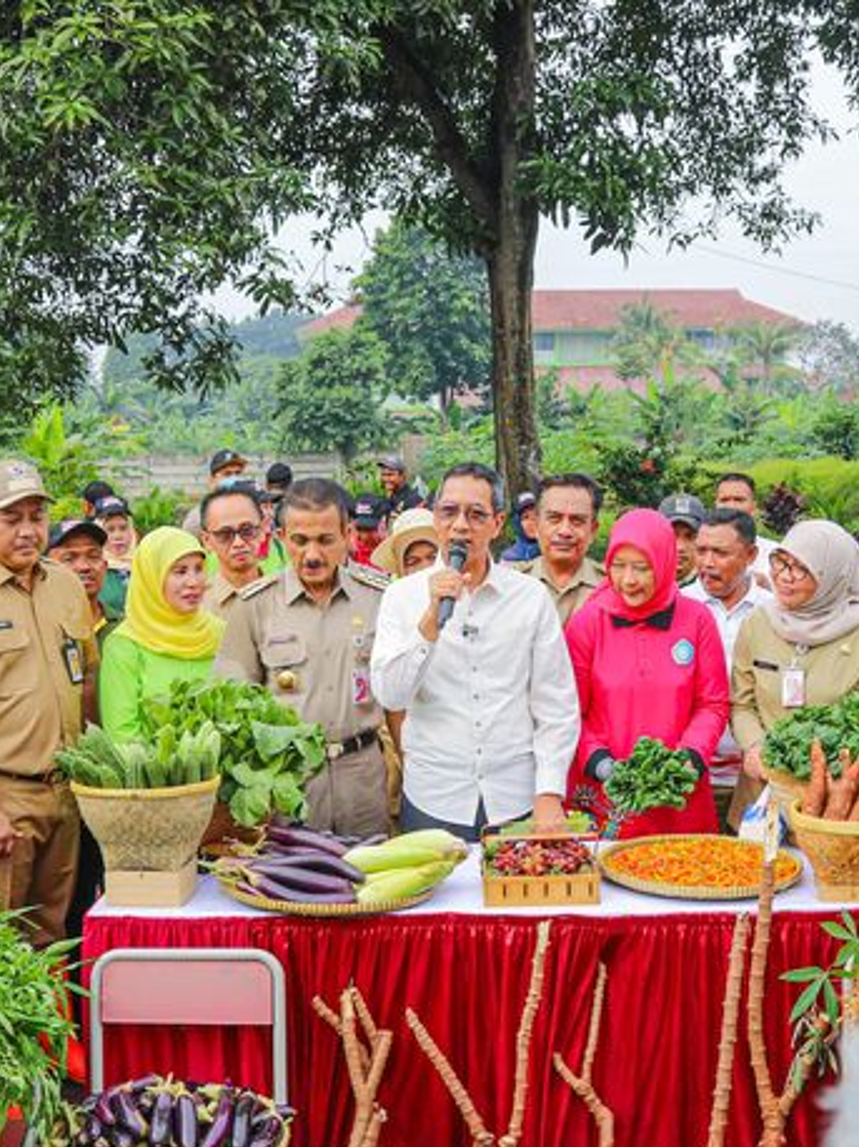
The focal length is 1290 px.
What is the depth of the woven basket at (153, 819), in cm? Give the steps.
Edges: (70, 790), (218, 784)
Physical span ≈ 39.7 cm
Span in the image = √((218 − 70)² + (790 − 784)²) = 148 px
Depth = focal length × physical span ÷ span in the image = 1290 × 39.7 ÷ 148 = 346.0 cm
